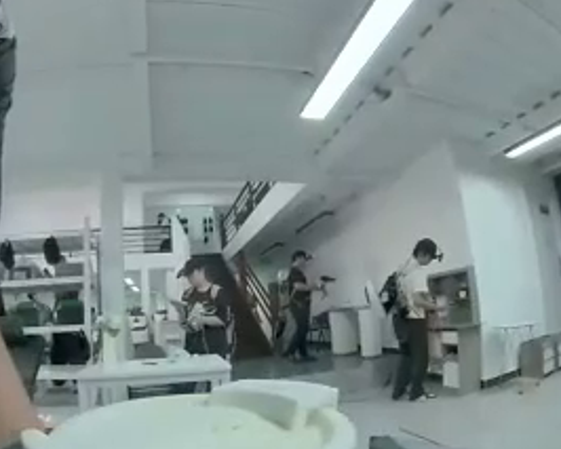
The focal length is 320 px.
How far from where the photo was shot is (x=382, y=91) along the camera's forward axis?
8.212 feet

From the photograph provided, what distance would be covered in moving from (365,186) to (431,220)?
1.33 m

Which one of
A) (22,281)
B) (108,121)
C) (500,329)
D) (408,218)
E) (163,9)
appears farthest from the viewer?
(408,218)

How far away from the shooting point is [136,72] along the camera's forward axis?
211.7 centimetres

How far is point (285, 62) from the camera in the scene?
8.435 feet

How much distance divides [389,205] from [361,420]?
9.713 ft

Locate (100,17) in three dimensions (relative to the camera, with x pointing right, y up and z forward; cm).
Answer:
(-109.5, 142.2, 176.4)

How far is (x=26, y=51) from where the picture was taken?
5.780 ft

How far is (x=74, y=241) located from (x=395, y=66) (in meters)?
3.31

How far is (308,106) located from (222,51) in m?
0.77

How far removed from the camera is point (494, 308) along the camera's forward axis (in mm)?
3355

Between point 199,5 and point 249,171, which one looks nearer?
point 199,5

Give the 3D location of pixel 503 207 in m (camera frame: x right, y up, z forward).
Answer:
(2.837, 0.291, 3.894)

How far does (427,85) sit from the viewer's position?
9.867 ft

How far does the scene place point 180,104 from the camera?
282.6 centimetres

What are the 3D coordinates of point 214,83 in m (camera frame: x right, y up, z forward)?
(-0.527, 1.223, 2.658)

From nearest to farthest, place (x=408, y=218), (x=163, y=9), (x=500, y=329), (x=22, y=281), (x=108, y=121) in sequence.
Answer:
(x=163, y=9) → (x=22, y=281) → (x=108, y=121) → (x=500, y=329) → (x=408, y=218)

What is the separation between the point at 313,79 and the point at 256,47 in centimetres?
64.5

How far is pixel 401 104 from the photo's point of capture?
125.59 inches

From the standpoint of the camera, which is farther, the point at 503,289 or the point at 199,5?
the point at 503,289

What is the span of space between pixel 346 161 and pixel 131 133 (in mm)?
2678

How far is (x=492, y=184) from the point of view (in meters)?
3.93

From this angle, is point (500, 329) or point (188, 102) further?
point (500, 329)
